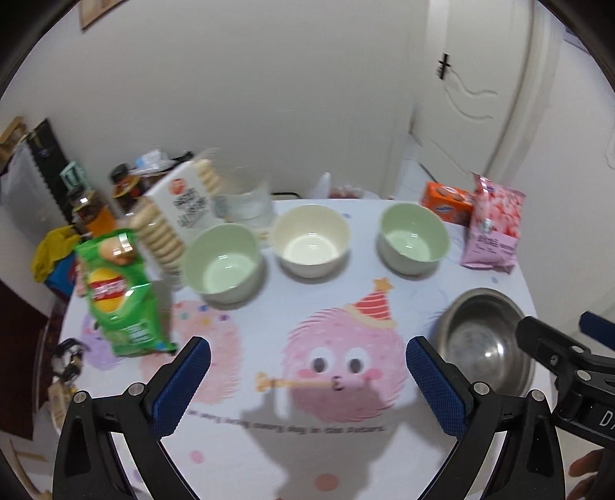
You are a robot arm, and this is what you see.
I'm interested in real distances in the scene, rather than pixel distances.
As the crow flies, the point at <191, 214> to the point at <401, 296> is thirty-four centimetres.
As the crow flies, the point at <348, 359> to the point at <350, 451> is twelve centimetres.
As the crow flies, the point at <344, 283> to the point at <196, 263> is twenty-three centimetres.
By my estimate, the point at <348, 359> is twenty-nine centimetres from the camera.
